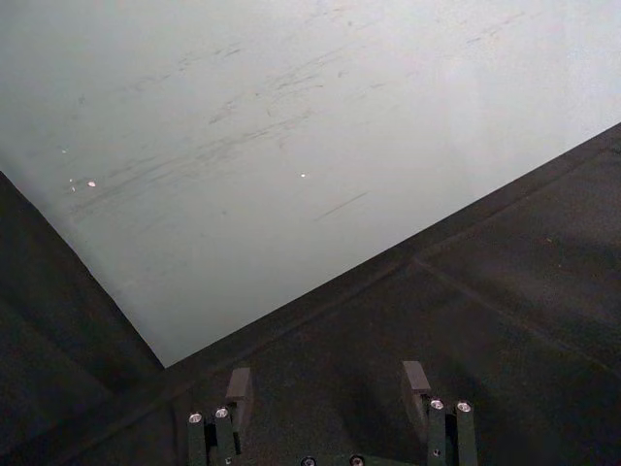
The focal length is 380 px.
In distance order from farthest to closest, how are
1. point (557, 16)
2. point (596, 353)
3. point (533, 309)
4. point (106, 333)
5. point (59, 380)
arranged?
point (557, 16) → point (106, 333) → point (59, 380) → point (533, 309) → point (596, 353)

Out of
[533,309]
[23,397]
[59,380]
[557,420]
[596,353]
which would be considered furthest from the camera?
[59,380]

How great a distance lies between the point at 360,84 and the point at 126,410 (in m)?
0.616

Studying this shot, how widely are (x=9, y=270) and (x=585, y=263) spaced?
2.286 ft

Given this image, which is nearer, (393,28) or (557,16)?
(393,28)

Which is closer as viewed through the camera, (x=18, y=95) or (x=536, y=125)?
(x=18, y=95)

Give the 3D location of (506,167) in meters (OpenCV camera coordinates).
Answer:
(0.452, -0.138, 0.880)

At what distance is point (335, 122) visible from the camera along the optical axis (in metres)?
0.709

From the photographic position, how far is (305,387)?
1.040ft

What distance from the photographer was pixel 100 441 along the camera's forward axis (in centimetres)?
35.7

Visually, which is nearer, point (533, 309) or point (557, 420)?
point (557, 420)

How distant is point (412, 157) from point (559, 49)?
0.418m

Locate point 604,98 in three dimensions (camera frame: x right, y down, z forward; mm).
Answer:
(710, -312, 920)

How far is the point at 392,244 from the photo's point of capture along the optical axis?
32.86 inches

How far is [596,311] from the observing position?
28.8 cm

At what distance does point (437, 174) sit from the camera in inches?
32.23

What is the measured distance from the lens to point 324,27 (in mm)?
653

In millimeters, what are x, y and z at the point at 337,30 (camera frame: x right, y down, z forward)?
(44, -342, 661)

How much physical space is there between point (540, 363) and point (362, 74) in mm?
577

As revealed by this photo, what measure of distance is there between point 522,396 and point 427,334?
0.277 ft

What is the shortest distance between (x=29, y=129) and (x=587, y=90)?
1.134 metres

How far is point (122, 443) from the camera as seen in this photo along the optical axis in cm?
34.3

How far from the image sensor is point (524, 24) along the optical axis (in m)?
0.781
